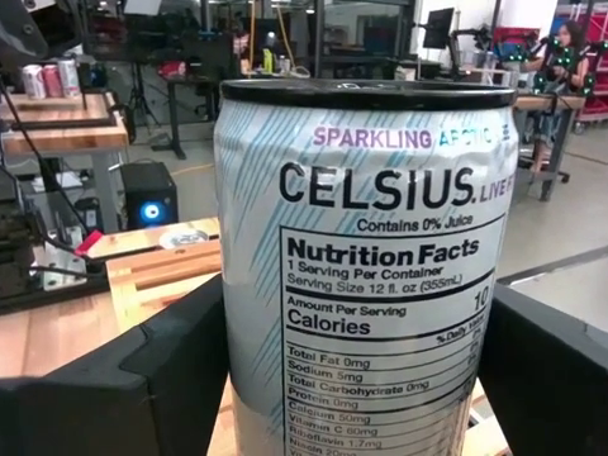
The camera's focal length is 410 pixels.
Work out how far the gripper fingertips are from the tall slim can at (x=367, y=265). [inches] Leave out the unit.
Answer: 1.8
